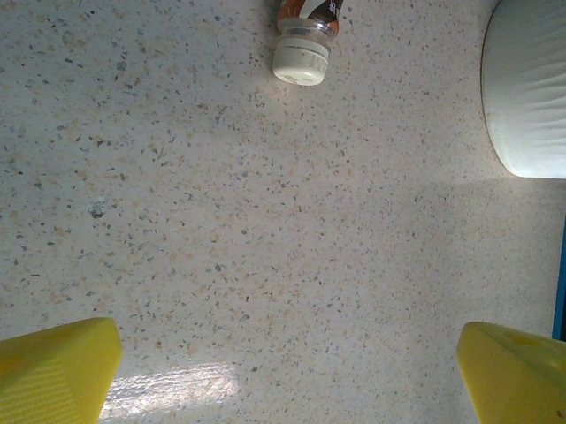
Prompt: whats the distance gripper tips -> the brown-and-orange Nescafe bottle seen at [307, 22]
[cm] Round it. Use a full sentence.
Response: The distance from the fingertips to the brown-and-orange Nescafe bottle seen at [307, 22] is 17 cm.

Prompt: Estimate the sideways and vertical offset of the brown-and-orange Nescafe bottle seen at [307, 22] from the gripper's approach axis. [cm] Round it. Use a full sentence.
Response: The alignment correction needed for the brown-and-orange Nescafe bottle seen at [307, 22] in gripper coordinates is 1 cm to the right and 8 cm up.

